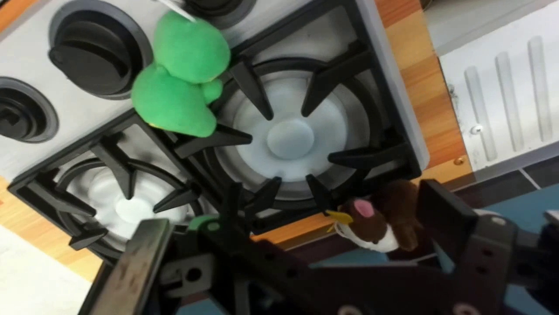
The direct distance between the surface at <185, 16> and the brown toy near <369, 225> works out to 15.4 cm.
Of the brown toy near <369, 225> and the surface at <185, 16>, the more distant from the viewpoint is the brown toy near <369, 225>.
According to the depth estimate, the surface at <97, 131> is 21.7 cm from the camera.
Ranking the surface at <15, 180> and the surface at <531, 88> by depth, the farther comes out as the surface at <15, 180>.
